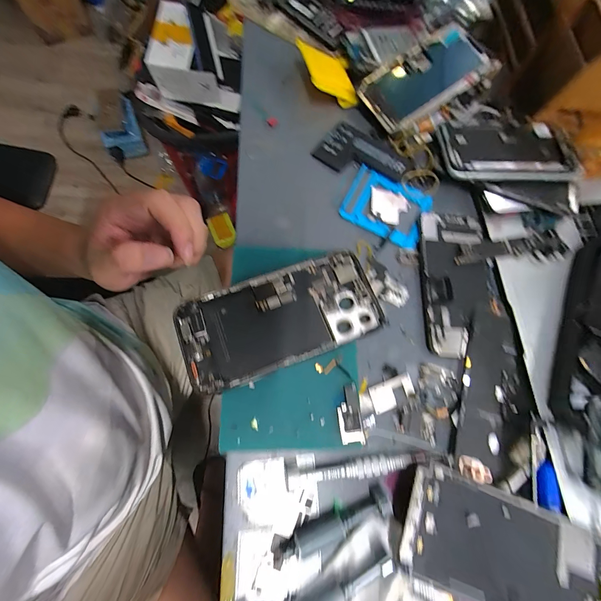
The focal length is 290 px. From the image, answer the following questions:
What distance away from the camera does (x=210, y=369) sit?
22.7cm

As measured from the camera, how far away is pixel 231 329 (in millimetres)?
230

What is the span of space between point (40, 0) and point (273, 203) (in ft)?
5.647

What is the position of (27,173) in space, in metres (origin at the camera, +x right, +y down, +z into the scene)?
(-0.377, -0.176, 0.400)

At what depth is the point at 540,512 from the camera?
0.214 meters

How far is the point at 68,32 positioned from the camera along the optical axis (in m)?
1.217

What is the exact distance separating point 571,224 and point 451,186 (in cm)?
13.0

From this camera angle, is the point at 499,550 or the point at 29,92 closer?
the point at 499,550

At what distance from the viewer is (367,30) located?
34.9 cm

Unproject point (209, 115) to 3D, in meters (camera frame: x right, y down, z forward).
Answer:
(-0.235, -0.476, 0.744)

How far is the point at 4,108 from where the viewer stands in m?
1.156

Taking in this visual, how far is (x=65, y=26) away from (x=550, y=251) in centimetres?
187.3

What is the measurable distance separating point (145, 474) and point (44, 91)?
157.5cm

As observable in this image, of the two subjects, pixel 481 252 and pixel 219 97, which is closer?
pixel 481 252

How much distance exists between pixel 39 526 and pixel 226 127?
0.828 m

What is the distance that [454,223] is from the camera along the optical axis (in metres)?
0.298

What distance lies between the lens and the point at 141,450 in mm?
347

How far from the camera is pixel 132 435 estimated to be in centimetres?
33.1

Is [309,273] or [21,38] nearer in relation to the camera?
[309,273]

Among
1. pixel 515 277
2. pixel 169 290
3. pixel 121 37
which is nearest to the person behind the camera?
pixel 515 277

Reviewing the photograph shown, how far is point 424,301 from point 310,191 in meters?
0.159

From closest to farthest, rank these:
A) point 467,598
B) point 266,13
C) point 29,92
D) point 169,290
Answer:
point 467,598 < point 266,13 < point 169,290 < point 29,92

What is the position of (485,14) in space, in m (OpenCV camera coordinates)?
(0.235, -0.363, 0.367)
